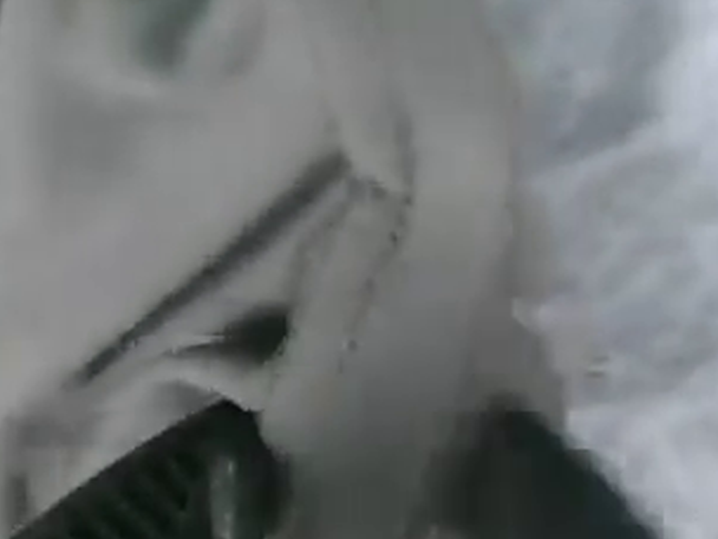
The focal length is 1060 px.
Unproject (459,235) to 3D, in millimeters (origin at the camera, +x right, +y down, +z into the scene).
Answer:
(12, -4, 124)

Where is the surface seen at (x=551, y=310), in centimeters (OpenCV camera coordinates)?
(2.8, 0.6, 15.5)

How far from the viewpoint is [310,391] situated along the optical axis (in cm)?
13.0

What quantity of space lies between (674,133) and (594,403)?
0.147ft

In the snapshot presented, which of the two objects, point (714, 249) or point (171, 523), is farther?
point (714, 249)

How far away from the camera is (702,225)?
0.145 meters

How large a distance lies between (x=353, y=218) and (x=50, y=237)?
4.1 centimetres

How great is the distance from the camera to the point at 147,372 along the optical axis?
0.146 metres

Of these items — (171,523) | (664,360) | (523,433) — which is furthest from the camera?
(664,360)

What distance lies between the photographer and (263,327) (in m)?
0.139

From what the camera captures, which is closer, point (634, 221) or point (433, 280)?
point (433, 280)

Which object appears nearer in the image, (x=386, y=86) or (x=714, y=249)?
(x=386, y=86)

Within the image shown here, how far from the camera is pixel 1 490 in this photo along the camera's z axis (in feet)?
0.526

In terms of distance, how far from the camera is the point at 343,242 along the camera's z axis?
5.06 inches

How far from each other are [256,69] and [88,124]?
0.023m

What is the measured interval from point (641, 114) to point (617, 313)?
1.21 inches

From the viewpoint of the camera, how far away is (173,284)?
0.455 ft

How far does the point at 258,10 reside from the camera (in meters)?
0.122

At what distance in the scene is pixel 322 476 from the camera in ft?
0.433

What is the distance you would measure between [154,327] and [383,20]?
0.052 metres

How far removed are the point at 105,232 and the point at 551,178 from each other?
60 millimetres

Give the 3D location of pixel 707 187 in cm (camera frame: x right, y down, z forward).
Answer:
(4.6, -1.1, 14.2)

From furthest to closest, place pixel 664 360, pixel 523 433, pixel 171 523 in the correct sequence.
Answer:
1. pixel 664 360
2. pixel 523 433
3. pixel 171 523
